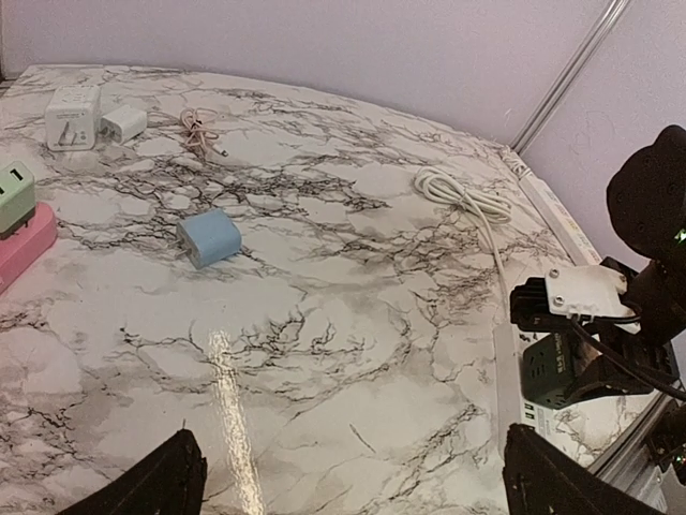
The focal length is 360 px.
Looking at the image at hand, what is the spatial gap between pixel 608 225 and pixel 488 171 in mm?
338

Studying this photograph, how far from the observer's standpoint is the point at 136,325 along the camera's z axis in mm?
233

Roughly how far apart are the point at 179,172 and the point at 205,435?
0.27 metres

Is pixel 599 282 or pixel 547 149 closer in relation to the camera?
pixel 599 282

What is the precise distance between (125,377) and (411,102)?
721mm

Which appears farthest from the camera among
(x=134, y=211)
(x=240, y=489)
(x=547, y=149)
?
(x=547, y=149)

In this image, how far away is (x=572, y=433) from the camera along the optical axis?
1.069 ft

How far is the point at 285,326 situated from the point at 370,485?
0.14 metres

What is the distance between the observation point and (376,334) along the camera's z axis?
317mm

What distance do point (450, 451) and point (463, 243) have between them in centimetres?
28.4

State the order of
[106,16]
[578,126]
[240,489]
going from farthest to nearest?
[578,126], [106,16], [240,489]

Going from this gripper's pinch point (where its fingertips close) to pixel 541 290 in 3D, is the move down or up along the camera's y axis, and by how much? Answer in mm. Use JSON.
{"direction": "up", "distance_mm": 36}

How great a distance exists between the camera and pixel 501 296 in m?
0.43

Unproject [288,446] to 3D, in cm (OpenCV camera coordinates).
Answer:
(-4.2, 12.4, 22.5)

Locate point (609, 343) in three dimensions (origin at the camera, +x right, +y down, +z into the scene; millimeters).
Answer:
(186, 56, 210)

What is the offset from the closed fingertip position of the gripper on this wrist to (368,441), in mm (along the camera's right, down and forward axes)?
(13, 78, 156)

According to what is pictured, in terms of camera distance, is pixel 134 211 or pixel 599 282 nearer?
pixel 599 282

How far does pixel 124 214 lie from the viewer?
28.9 cm

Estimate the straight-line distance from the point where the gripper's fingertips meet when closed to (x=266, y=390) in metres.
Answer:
0.17

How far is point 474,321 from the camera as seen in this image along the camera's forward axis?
0.38 meters

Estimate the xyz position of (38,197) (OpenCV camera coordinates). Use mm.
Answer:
(-299, -64, 255)

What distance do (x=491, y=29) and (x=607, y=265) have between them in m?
0.63

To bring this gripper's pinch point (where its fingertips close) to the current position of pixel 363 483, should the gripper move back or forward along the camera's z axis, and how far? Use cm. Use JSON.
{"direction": "forward", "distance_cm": 13.3}

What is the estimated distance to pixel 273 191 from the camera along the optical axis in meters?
0.39

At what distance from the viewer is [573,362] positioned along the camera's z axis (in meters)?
0.26

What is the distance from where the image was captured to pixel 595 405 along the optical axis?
0.37 metres

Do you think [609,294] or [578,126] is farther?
[578,126]
